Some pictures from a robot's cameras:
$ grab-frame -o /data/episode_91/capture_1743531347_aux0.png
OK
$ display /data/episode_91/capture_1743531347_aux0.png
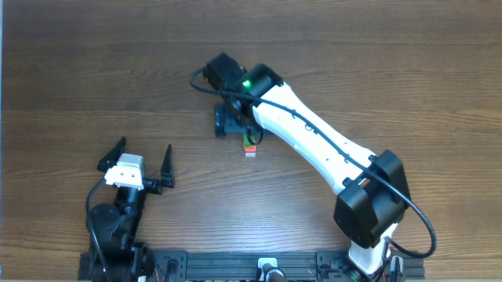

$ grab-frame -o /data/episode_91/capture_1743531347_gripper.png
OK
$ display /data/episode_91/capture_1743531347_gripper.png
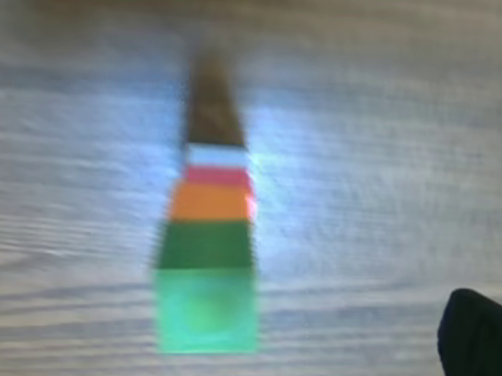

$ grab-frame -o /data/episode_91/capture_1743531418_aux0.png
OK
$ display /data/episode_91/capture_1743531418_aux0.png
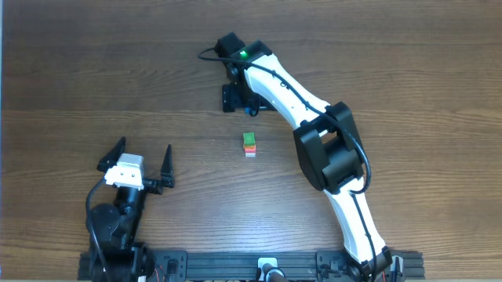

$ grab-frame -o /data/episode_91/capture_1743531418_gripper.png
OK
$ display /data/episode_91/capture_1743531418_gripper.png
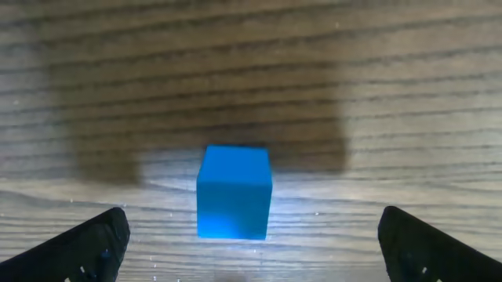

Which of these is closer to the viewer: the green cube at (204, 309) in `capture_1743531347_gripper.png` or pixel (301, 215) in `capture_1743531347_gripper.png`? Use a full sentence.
Between the green cube at (204, 309) in `capture_1743531347_gripper.png` and pixel (301, 215) in `capture_1743531347_gripper.png`, the lens is nearest to the green cube at (204, 309) in `capture_1743531347_gripper.png`.

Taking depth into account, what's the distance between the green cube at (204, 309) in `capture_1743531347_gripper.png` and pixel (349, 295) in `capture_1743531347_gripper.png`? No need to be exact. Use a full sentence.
Measured point to point, the green cube at (204, 309) in `capture_1743531347_gripper.png` and pixel (349, 295) in `capture_1743531347_gripper.png` are 14 centimetres apart.

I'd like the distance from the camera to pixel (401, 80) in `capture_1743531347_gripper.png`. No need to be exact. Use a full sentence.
Looking through the camera, pixel (401, 80) in `capture_1743531347_gripper.png` is about 21 centimetres away.

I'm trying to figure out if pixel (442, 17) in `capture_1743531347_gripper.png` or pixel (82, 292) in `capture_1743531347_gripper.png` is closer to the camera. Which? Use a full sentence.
In the depth comparison of pixel (442, 17) in `capture_1743531347_gripper.png` and pixel (82, 292) in `capture_1743531347_gripper.png`, the closer one is pixel (442, 17) in `capture_1743531347_gripper.png`.

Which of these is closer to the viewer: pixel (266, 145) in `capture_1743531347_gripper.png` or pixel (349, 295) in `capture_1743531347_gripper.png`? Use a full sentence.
In the depth comparison of pixel (266, 145) in `capture_1743531347_gripper.png` and pixel (349, 295) in `capture_1743531347_gripper.png`, the closer one is pixel (266, 145) in `capture_1743531347_gripper.png`.

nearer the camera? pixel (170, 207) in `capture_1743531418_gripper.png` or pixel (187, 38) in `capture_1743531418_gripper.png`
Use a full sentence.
Depth-wise, of pixel (170, 207) in `capture_1743531418_gripper.png` and pixel (187, 38) in `capture_1743531418_gripper.png`, the nearer is pixel (187, 38) in `capture_1743531418_gripper.png`.

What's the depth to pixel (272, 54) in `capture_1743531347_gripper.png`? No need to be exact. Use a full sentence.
In camera coordinates, pixel (272, 54) in `capture_1743531347_gripper.png` has a depth of 20 centimetres.

